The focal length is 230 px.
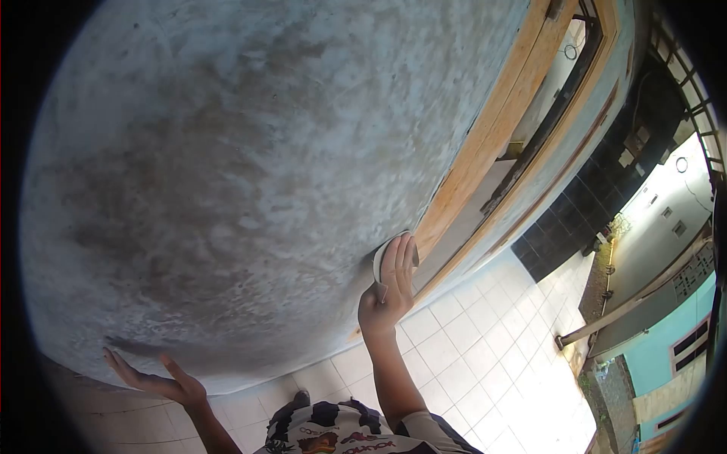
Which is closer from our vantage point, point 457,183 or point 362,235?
point 362,235

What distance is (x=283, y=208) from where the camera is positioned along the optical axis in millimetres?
171

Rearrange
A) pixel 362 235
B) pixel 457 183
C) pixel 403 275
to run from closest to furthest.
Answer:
pixel 362 235, pixel 457 183, pixel 403 275

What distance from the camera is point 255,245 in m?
0.18

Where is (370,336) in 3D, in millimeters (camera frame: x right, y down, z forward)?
(-9, 171, 354)

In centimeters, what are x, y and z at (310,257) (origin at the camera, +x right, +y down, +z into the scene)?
(-7.3, 2.8, 25.2)

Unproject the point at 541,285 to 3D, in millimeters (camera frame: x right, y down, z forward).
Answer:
(2088, 679, 2344)

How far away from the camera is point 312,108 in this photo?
119 millimetres

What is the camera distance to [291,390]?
1.23 meters

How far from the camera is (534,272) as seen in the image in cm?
241.5

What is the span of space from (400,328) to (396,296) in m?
1.58

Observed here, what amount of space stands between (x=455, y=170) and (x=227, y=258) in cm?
26.7

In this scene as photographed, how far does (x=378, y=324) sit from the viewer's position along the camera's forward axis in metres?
0.34

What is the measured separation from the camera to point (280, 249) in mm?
210

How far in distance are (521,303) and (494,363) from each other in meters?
0.83

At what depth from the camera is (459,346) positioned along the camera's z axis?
1.68 metres

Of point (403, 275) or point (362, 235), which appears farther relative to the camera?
point (403, 275)

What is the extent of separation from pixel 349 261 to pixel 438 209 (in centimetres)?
15.1

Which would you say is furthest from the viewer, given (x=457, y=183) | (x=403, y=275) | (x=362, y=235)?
(x=403, y=275)

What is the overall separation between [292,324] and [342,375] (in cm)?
125.4

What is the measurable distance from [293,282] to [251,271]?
0.08m

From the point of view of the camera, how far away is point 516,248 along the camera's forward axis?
2.48 m
